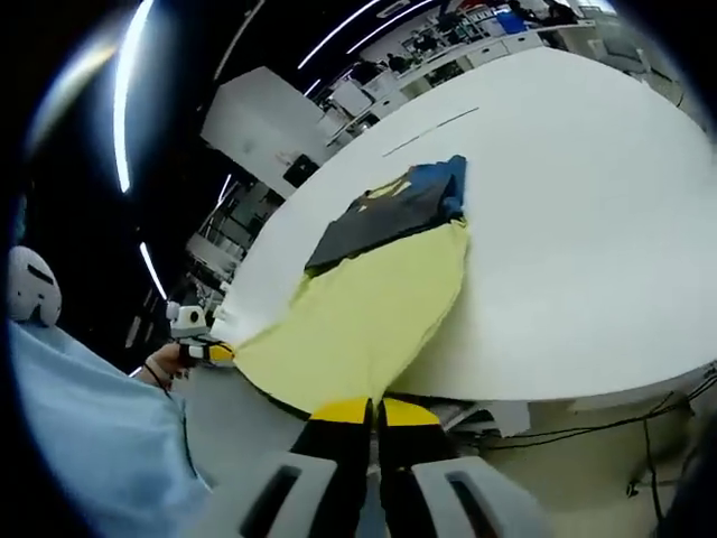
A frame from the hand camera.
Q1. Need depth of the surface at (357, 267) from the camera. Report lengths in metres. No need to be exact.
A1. 0.28 m.

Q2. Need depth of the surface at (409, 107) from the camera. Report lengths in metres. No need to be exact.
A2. 0.79 m.

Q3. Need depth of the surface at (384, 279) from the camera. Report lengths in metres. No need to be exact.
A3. 0.24 m.

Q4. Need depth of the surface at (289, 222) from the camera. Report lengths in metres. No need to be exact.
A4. 0.99 m.

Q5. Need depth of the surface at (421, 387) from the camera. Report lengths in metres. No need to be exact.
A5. 0.18 m.

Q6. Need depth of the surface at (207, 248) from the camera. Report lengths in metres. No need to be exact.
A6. 4.77 m.

